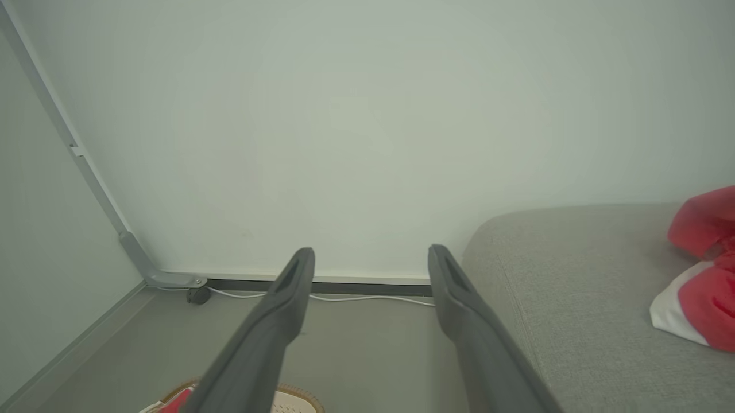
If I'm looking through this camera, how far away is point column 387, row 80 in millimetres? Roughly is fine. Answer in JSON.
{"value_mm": 543}
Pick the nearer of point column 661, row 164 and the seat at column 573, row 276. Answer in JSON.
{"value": "seat at column 573, row 276"}
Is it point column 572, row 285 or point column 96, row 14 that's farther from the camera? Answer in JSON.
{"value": "point column 96, row 14"}
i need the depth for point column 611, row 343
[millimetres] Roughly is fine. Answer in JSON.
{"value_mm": 235}
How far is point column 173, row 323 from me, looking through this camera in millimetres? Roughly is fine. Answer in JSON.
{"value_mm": 834}
